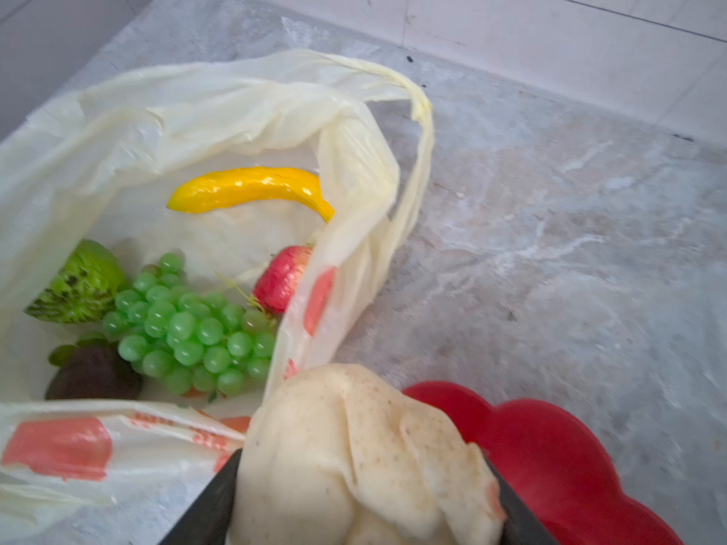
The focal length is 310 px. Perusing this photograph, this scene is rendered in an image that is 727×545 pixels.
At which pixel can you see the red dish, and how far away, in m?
(551, 453), 0.198 m

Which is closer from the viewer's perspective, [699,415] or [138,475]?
[138,475]

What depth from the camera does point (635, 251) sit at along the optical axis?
307 millimetres

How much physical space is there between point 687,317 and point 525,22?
1.092ft

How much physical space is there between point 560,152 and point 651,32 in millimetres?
126

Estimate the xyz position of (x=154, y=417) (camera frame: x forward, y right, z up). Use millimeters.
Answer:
(186, -131, -85)

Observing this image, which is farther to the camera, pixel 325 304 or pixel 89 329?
pixel 89 329

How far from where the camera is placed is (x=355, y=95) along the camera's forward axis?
0.859ft

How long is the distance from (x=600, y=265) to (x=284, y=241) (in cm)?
31.3

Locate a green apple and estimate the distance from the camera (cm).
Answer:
(81, 283), 24.2 cm

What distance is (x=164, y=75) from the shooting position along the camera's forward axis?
0.219 m

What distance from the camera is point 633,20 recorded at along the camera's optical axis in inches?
12.83

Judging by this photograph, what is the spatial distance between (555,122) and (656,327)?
0.233 m

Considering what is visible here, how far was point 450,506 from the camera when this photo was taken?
0.062 meters

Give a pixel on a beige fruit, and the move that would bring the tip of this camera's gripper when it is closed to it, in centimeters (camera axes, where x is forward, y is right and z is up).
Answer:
(338,425), offset (-2.1, -0.5, 2.1)

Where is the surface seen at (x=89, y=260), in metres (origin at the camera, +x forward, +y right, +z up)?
(0.248, -0.225, 0.009)

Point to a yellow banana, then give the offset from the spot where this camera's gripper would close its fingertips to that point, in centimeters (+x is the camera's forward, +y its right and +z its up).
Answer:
[249,189], offset (21.4, -11.3, 13.2)

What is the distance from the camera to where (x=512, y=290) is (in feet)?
0.954

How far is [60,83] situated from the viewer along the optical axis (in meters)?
0.418

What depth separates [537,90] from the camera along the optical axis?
15.49 inches

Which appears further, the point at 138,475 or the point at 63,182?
the point at 63,182
